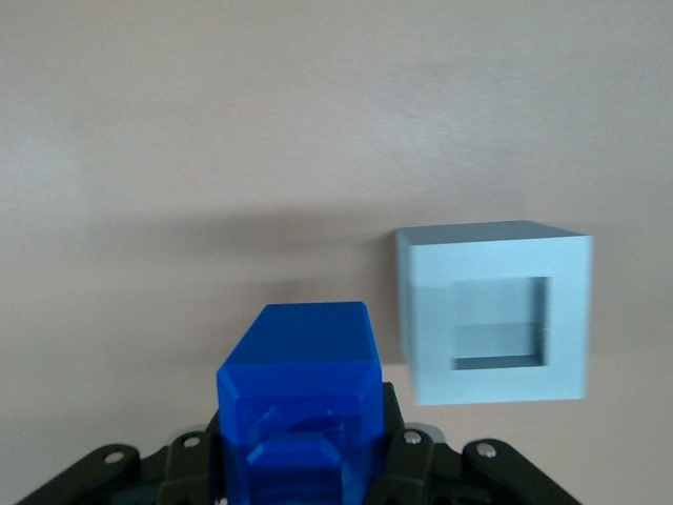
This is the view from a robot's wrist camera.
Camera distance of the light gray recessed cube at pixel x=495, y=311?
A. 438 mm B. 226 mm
B.
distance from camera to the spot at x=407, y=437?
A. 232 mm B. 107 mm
B.
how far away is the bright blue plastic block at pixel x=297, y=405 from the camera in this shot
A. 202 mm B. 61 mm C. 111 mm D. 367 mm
C.
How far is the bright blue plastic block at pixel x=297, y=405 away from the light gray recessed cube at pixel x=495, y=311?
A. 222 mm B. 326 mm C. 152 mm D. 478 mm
C.
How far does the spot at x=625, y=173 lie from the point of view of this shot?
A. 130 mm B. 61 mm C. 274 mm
C.
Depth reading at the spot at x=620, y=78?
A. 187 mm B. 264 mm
B.
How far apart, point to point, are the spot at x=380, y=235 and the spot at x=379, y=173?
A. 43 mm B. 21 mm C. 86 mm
A.
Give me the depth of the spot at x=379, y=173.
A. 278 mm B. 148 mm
A.
